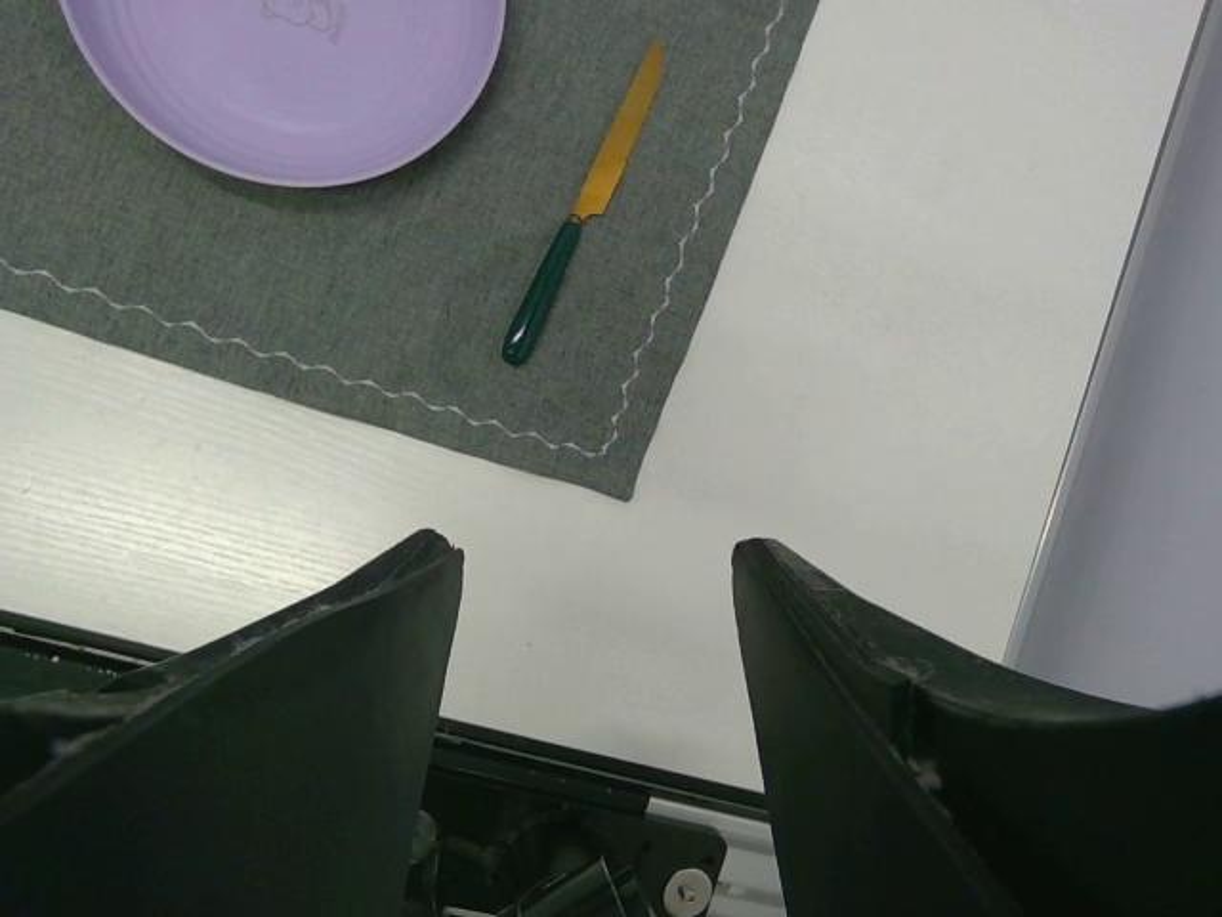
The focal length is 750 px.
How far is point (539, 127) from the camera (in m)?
0.400
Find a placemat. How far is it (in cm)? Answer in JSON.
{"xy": [363, 300], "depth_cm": 38.4}
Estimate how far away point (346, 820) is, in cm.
8.8
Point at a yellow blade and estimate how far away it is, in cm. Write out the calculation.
Location: (621, 138)
Opposite edges: (584, 218), (662, 54)
Size in the image = √((662 - 584)² + (218 - 54)²) = 182 px
Real size ≈ 10.3 cm
Distance = focal length · real size / size in the image = 750 · 10.3 / 182 = 42.4 cm
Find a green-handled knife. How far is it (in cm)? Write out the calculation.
Location: (604, 176)
Opposite edges: (509, 363), (661, 59)
Size in the image = √((661 - 509)² + (363 - 59)²) = 340 px
Real size ≈ 18.9 cm
Distance = focal length · real size / size in the image = 750 · 18.9 / 340 = 41.7 cm
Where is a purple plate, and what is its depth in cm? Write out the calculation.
Location: (308, 94)
Opposite edges: (111, 93), (478, 93)
Size in the image = 478 - 111 = 367 px
Real size ≈ 16.4 cm
Distance = focal length · real size / size in the image = 750 · 16.4 / 367 = 33.5 cm
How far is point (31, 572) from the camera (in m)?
0.358
